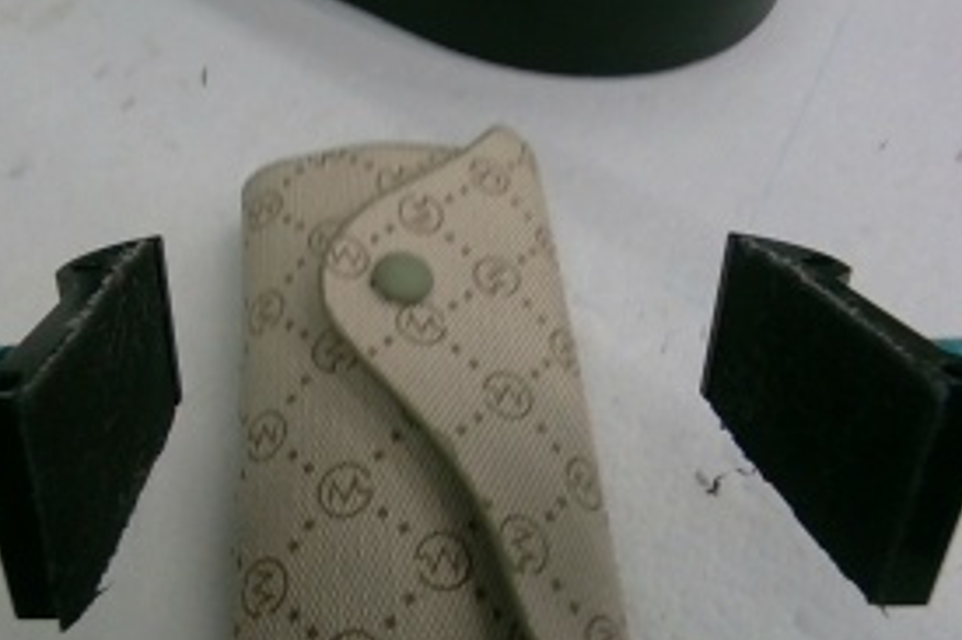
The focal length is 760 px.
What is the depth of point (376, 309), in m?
0.125
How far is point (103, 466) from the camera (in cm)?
8.5
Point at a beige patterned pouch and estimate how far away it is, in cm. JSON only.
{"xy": [428, 606], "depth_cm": 10.5}
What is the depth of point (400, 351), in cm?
12.1
